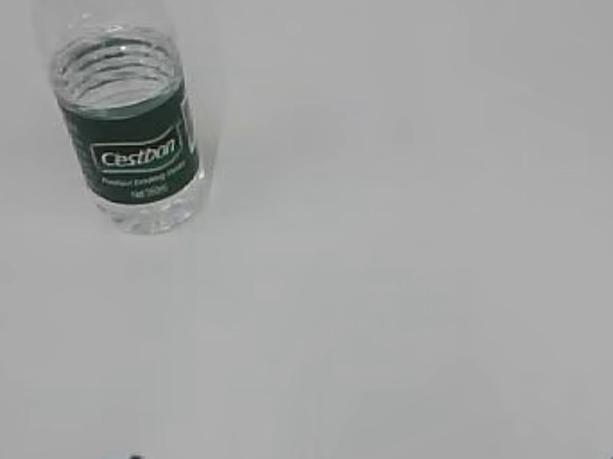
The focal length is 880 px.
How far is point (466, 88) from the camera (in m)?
0.490
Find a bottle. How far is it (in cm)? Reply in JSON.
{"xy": [104, 31], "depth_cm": 34.9}
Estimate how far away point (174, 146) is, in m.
0.392
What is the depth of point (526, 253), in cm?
41.5
